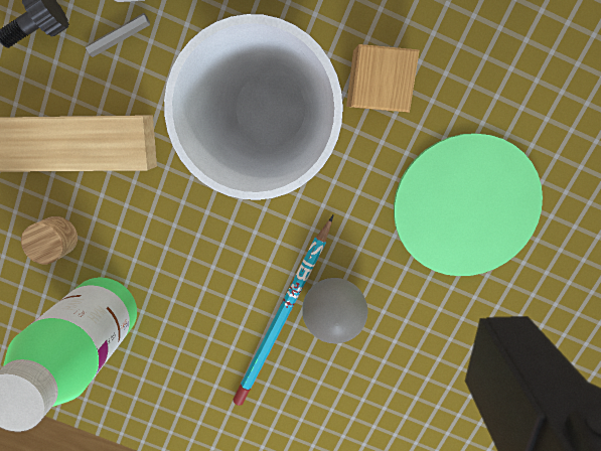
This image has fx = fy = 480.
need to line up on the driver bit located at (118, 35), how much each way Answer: Left 7.6 cm and up 3.1 cm.
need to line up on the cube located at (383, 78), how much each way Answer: Right 6.7 cm and up 1.6 cm.
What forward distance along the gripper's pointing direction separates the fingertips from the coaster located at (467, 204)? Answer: 18.8 cm.
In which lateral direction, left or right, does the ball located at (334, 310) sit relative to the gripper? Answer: Right.
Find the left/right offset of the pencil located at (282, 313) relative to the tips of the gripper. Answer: Right 1.6 cm.
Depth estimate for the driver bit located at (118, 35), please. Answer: 27.1 cm.
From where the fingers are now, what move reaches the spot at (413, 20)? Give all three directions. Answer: Right 8.9 cm, up 3.9 cm and forward 22.1 cm.
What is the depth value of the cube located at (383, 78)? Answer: 24.8 cm.
